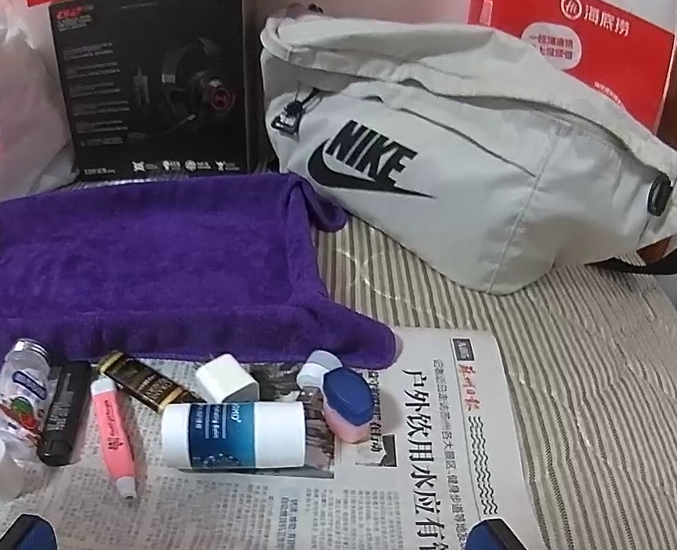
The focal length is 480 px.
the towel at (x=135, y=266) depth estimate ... 14.7 inches
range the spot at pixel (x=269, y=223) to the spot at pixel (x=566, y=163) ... 10.3 inches
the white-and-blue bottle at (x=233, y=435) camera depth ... 8.7 inches
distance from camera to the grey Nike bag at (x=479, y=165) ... 13.5 inches
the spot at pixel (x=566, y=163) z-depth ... 12.1 inches
